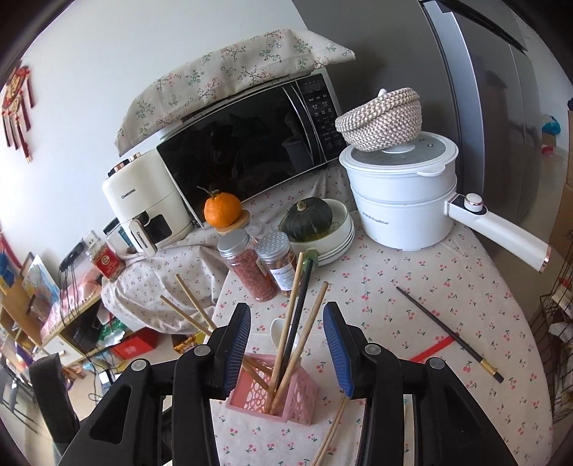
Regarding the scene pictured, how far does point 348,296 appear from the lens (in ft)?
1.221

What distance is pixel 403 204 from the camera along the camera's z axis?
12.44 inches

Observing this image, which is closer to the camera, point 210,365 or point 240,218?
point 210,365

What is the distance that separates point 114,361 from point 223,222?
3.518ft

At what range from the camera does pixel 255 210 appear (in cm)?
59.6

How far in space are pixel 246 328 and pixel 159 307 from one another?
0.663 meters

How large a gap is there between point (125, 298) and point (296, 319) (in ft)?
2.240

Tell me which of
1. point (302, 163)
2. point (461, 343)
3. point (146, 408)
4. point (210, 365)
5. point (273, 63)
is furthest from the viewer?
point (302, 163)

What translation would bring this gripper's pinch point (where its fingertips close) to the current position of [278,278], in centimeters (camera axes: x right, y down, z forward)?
(-1.8, 1.0, 25.5)

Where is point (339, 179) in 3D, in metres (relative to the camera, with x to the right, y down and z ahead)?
(0.153, -0.216, 0.625)

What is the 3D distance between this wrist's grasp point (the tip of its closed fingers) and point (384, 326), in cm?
24.2

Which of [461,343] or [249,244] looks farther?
[249,244]

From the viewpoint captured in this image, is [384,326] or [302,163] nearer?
[384,326]

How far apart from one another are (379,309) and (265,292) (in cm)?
21.4

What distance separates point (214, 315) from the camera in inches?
17.82

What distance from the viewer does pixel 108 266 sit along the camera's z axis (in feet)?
1.858

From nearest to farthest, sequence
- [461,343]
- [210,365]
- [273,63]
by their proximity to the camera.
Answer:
[210,365] < [461,343] < [273,63]

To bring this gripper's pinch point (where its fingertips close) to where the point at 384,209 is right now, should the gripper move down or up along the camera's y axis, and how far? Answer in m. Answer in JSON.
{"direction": "up", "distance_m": 0.108}

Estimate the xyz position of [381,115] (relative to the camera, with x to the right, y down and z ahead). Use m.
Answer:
(0.147, -0.213, 0.275)

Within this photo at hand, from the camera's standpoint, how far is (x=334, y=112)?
47.4 cm

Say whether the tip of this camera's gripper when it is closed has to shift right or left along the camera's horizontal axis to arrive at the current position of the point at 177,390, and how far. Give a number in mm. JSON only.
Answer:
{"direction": "left", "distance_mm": 37}

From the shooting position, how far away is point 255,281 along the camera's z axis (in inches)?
15.66

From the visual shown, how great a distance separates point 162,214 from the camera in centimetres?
55.2

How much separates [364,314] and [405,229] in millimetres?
164

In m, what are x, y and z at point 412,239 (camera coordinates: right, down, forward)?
(0.226, -0.023, 0.356)

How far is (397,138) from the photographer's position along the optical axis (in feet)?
0.962

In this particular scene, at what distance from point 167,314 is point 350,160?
69.9 centimetres
